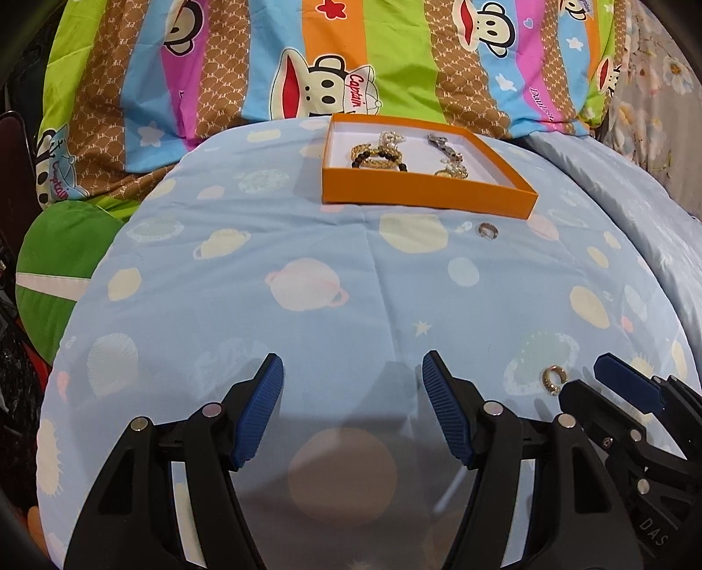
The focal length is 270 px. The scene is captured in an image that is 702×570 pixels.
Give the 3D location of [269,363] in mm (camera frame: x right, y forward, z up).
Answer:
(-35, 109, -34)

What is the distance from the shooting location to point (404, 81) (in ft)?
1.422

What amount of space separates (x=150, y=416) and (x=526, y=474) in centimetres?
19.6

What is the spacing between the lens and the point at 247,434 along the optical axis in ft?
0.235

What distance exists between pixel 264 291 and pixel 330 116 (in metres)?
0.388

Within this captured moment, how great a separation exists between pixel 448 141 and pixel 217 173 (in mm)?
328

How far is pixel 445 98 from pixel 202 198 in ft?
1.699

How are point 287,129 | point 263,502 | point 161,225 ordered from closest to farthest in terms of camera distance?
point 263,502, point 161,225, point 287,129

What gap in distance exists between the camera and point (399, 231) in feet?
0.659

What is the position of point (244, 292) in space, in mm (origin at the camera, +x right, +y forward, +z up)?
(-66, 157, -5)

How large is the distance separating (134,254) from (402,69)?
55.6 cm

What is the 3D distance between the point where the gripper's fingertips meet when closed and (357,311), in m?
0.030

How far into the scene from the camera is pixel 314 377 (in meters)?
0.126

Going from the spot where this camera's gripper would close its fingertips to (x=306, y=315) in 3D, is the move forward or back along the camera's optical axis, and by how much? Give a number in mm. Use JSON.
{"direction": "forward", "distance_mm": 19}

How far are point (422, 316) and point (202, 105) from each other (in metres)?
0.573

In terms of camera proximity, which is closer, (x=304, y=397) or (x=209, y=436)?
(x=209, y=436)

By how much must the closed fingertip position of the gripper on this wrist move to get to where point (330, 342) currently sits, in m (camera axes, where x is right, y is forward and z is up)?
(-0.010, 0.009, 0.005)

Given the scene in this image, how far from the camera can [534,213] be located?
0.242m

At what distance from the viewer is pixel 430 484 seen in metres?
0.092

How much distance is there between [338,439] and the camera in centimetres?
10.7

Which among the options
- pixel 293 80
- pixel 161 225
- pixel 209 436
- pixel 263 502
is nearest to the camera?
pixel 209 436

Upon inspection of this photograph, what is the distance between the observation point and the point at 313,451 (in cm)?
10.2

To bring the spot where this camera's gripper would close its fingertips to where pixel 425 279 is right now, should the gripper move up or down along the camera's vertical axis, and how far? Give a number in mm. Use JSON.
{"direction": "up", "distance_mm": 39}

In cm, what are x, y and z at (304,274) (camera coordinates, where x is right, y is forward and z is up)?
(-2.9, 16.9, 0.6)

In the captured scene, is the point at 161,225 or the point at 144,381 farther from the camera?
the point at 161,225

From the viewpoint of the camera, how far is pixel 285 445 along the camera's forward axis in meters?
0.103
